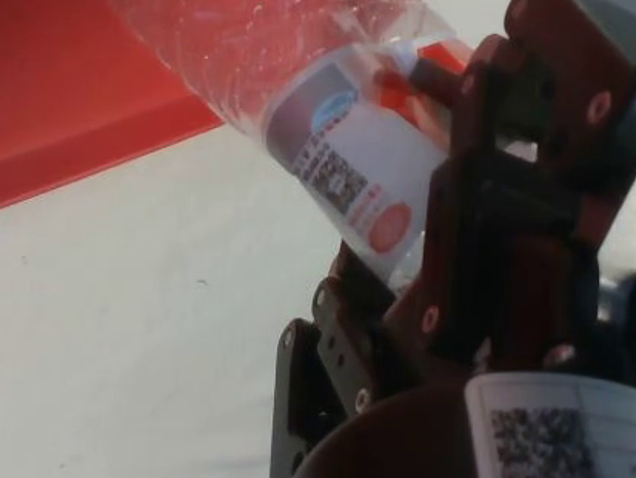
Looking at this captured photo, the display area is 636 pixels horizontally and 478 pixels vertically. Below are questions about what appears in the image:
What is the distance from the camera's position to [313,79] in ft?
0.737

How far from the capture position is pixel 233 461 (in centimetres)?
85.1

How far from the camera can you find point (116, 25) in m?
0.332

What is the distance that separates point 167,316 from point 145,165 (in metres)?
0.148

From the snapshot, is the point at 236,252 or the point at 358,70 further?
the point at 236,252

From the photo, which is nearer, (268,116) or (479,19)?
(268,116)

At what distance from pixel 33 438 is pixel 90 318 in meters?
0.103

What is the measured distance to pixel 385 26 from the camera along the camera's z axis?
23.0 centimetres

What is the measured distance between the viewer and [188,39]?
255 millimetres

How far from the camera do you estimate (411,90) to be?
21.8 centimetres

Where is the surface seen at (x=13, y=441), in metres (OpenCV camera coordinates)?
(-0.169, 0.112, 0.519)

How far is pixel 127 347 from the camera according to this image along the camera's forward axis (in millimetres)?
532

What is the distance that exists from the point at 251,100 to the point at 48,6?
105mm

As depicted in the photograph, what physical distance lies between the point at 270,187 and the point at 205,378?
196 millimetres

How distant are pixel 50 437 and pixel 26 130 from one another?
26.6 centimetres

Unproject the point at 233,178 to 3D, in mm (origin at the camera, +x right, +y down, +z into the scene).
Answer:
(-43, -31, 476)

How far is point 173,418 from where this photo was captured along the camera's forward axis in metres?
0.668

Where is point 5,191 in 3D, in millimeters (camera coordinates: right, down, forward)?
(-113, -17, 338)

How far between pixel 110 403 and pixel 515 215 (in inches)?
17.98

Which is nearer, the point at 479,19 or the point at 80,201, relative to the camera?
the point at 80,201

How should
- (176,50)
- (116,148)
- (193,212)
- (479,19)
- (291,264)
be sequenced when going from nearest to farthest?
1. (176,50)
2. (116,148)
3. (193,212)
4. (479,19)
5. (291,264)

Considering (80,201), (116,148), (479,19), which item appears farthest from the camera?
(479,19)

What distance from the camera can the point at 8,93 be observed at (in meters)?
0.320
